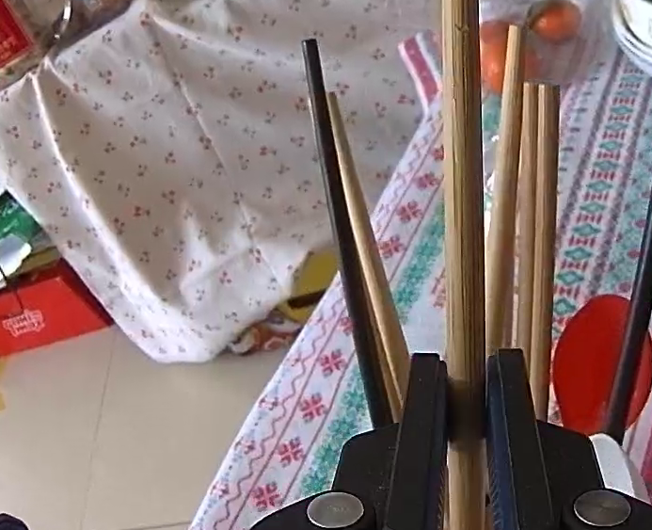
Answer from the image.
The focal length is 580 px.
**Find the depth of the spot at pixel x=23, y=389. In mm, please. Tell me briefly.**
That's 1042 millimeters.

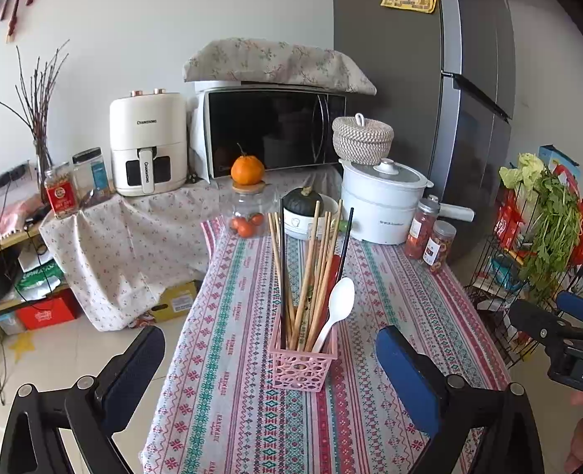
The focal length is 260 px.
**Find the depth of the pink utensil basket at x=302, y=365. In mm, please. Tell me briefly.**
That's 276 millimeters.

